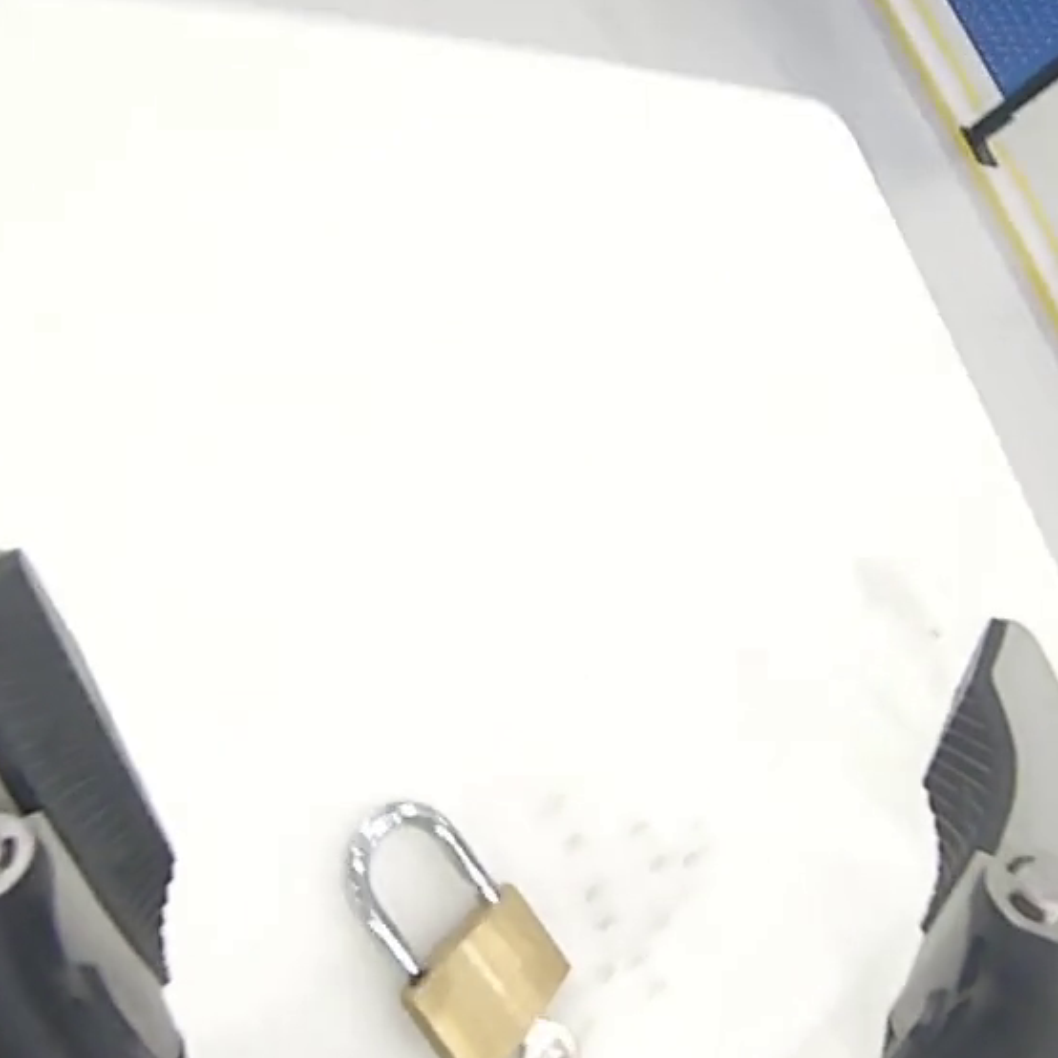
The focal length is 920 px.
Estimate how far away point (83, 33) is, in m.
0.282
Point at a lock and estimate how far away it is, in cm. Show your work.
Position in the image: (486, 984)
Edges: (403, 990), (530, 905)
Size in the image = sqrt((530 - 403)^2 + (990 - 905)^2) = 153 px
Physical size ≈ 4.2 cm
Depth = focal length * physical size / size in the image = 920 * 4.2 / 153 = 25.3 cm
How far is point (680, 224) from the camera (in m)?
0.443
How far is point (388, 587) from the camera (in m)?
0.286
